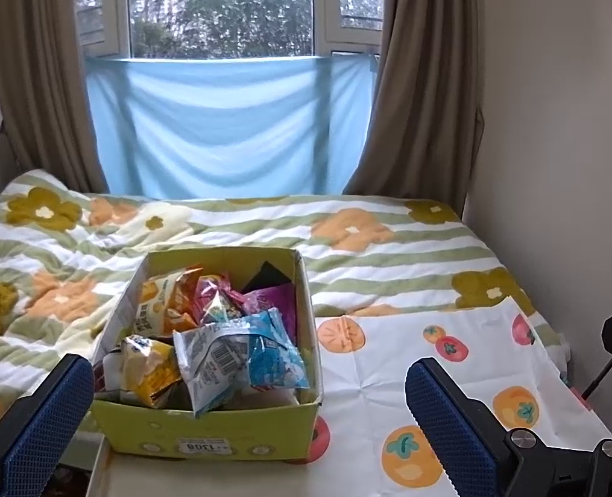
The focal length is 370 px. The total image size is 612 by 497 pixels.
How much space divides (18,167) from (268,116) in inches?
44.68

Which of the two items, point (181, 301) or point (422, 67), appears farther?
point (422, 67)

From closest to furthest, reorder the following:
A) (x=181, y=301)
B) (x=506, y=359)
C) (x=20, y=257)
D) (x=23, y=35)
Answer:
(x=181, y=301)
(x=506, y=359)
(x=20, y=257)
(x=23, y=35)

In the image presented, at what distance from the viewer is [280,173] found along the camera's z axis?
163.5 cm

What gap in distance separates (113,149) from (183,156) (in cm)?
32.9

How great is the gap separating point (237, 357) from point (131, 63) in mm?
1511

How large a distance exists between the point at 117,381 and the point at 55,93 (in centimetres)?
143.6

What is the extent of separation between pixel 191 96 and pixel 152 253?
1.126m

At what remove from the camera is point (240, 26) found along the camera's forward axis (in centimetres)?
140.3

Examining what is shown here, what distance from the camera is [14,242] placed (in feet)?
2.976

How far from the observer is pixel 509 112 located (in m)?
1.185

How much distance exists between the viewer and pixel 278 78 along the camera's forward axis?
1471 mm

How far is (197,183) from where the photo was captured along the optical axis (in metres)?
1.591

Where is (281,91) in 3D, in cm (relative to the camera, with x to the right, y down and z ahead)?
(-9.0, -67.4, 149.2)

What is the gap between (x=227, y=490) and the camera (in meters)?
0.349

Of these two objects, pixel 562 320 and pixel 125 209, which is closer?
pixel 562 320

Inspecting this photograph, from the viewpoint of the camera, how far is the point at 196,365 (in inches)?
13.04

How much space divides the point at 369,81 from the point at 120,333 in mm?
1478

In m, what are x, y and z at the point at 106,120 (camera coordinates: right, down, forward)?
(-0.863, -0.576, 1.399)

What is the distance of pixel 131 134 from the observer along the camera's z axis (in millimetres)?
1450

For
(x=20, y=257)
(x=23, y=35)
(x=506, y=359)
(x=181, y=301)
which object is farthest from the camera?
(x=23, y=35)

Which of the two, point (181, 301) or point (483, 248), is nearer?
point (181, 301)

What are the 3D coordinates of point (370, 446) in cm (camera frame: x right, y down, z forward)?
(9.0, 25.0, 42.1)
